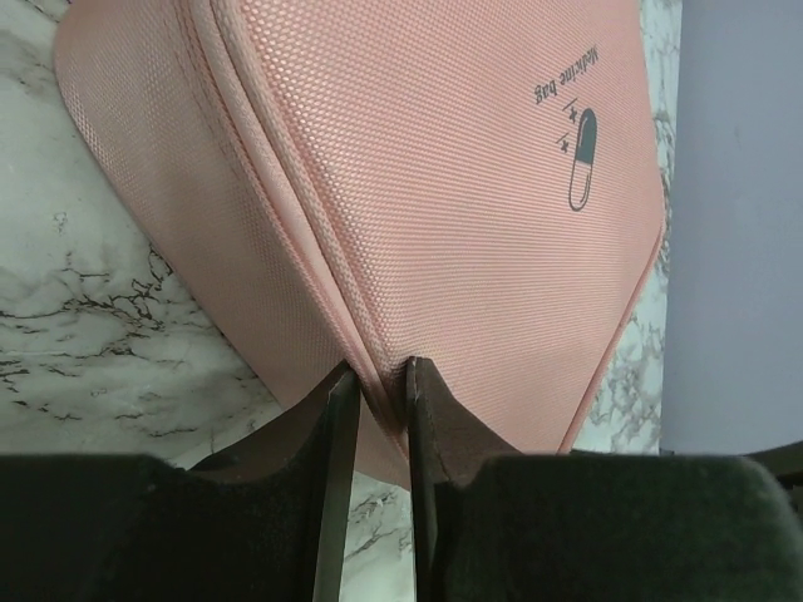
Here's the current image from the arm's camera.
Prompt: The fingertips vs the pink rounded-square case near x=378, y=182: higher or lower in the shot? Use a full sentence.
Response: In the shot, the fingertips appear lower than the pink rounded-square case near x=378, y=182.

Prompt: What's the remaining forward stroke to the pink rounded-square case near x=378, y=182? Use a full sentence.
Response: The axial distance from the jaws to the pink rounded-square case is 19mm.

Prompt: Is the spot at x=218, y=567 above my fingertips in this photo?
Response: No.

